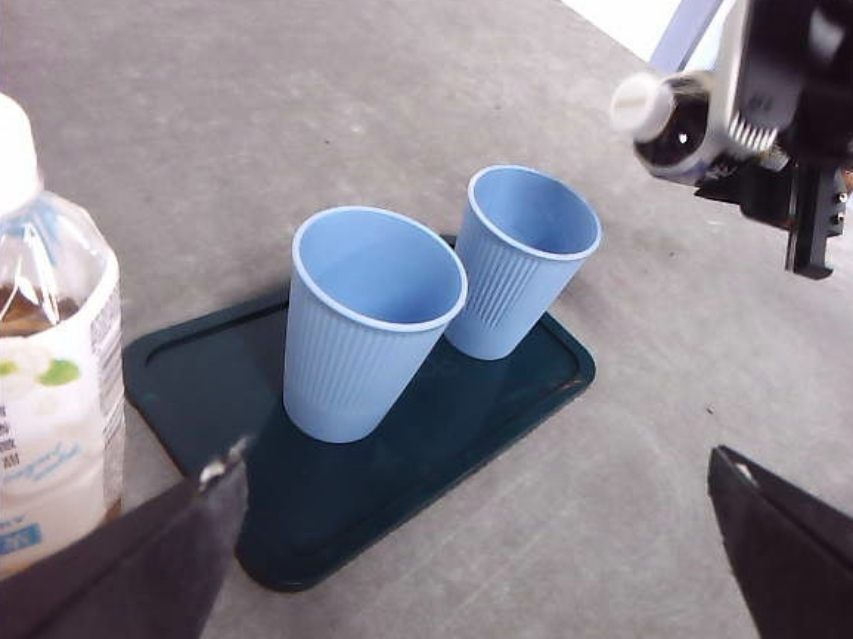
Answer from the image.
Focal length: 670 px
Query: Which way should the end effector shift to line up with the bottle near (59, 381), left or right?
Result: Confirmed: left.
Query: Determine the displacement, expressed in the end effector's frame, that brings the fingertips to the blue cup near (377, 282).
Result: Move 0.058 m to the left, 0.046 m down and 0.250 m forward.
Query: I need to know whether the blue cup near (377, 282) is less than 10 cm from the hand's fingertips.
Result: No.
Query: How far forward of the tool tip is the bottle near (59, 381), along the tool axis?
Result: Looks like 0.056 m.
